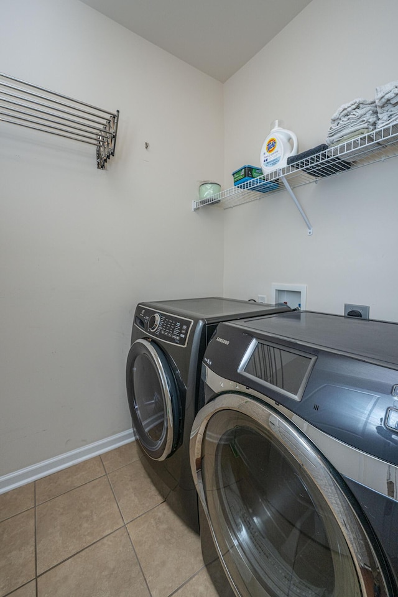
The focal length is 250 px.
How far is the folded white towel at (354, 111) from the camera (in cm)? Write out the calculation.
Edges: (331, 117), (377, 117)
True size: about 18.9 cm
Apparent size = 377 - 331 = 46 px
Distance = focal length * true size / apparent size = 250 * 18.9 / 46 = 102.7 cm
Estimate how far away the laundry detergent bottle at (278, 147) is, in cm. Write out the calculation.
Edges: (289, 130), (265, 175)
True size: about 27.8 cm
Apparent size = sqrt((289 - 265)^2 + (175 - 130)^2) = 51 px
Distance = focal length * true size / apparent size = 250 * 27.8 / 51 = 136.3 cm
